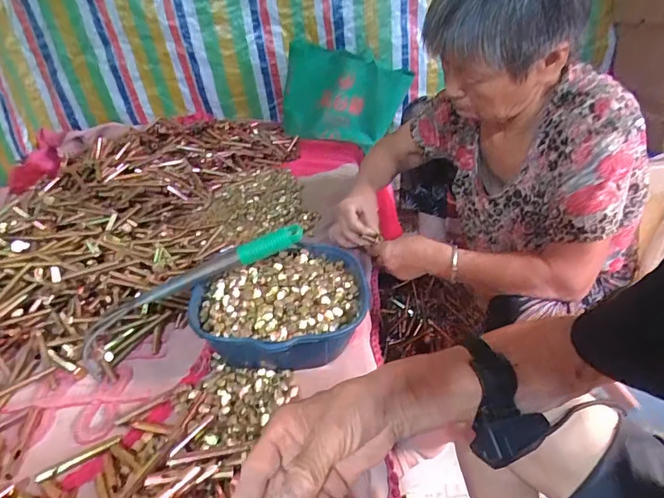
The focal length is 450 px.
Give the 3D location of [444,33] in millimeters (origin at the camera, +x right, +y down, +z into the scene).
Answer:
(147, -281, 591)

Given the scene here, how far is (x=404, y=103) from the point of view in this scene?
1396 mm

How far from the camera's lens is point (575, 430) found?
452 millimetres

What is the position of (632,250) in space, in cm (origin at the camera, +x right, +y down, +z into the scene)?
(57.7, 0.4, 86.8)

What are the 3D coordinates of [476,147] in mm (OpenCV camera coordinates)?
(266, -187, 831)

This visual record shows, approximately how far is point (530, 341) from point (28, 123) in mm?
1459

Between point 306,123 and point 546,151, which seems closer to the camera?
point 546,151

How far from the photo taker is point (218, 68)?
4.379 ft

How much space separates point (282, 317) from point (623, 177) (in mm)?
514

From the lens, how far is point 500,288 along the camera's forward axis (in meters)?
0.701

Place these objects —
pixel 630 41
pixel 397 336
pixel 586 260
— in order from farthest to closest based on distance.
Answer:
pixel 630 41 → pixel 397 336 → pixel 586 260

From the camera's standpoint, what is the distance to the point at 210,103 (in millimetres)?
1386

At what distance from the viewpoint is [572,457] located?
451 millimetres

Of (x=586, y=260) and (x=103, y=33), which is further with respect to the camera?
(x=103, y=33)

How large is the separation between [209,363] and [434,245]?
0.395 meters

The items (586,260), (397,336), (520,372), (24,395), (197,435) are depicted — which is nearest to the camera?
(520,372)

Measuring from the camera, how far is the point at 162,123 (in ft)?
3.905

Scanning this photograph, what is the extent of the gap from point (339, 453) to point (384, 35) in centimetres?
127.0

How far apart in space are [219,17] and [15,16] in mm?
533

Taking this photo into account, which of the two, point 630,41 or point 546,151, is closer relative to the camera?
point 546,151

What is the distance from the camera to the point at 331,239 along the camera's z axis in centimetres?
85.7

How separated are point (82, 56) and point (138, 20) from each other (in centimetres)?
21.1

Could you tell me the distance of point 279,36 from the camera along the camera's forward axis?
4.275 feet
